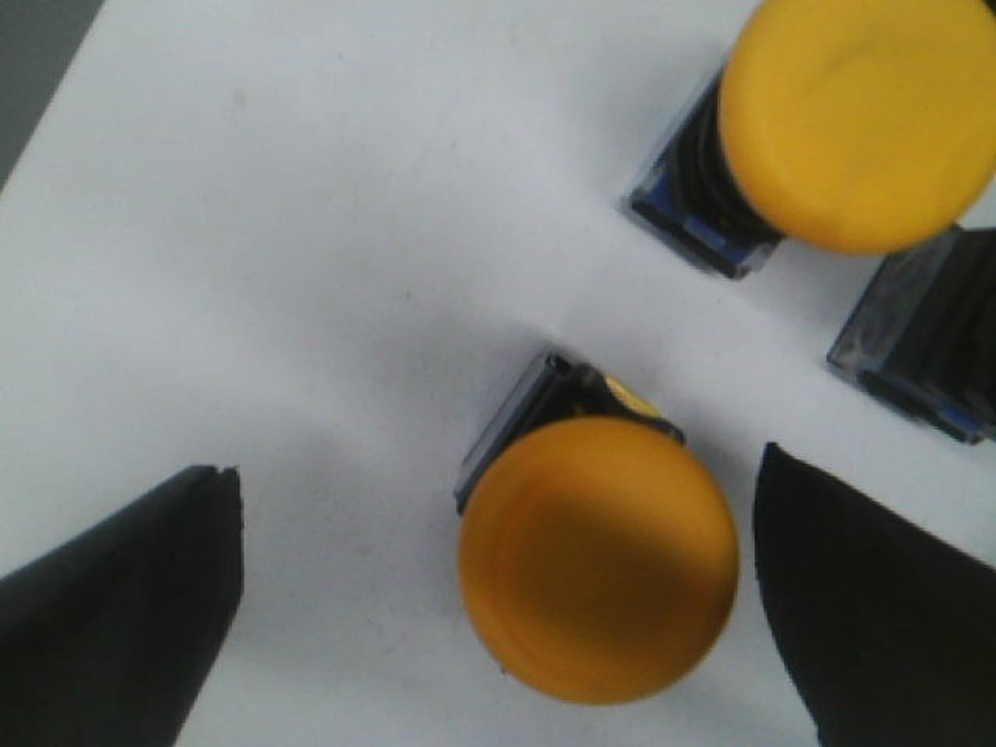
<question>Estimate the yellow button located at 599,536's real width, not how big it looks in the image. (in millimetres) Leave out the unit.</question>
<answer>37</answer>
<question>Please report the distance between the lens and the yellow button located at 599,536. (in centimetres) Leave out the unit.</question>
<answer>10.1</answer>
